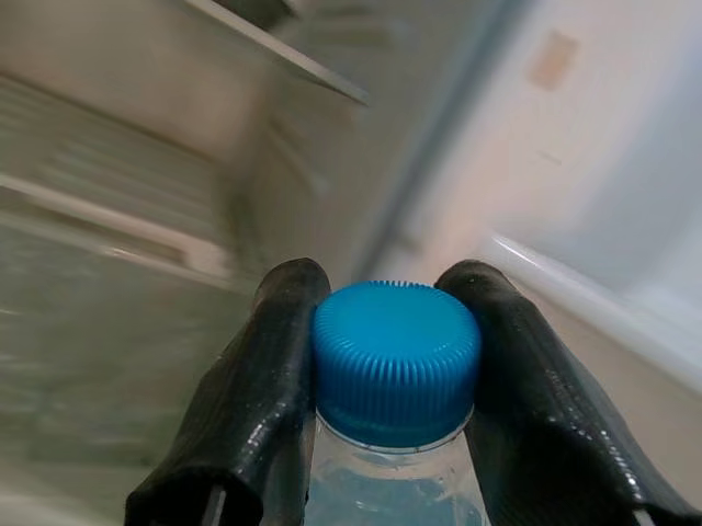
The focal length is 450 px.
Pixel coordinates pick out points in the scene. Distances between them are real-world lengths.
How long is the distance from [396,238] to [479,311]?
0.502ft

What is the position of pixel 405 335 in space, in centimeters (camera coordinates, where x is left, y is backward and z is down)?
(-0.9, -7.2, 1.2)

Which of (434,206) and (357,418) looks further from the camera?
(434,206)

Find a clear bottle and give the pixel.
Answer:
(395, 494)

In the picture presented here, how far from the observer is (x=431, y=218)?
8.80 inches

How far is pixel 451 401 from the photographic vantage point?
0.226ft

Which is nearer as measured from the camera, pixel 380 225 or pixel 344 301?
pixel 344 301

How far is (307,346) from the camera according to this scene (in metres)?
0.070

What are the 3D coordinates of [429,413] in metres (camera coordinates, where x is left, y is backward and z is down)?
(-0.012, -0.068, 0.024)

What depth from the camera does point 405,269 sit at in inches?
9.24

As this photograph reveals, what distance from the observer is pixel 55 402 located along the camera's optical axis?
37.0 centimetres

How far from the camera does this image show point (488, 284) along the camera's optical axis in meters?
0.084

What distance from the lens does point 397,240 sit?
0.229 metres

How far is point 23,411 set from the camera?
36.2 cm

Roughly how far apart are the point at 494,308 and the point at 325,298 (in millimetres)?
30

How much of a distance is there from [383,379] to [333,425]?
1.4cm

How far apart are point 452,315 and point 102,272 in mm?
324
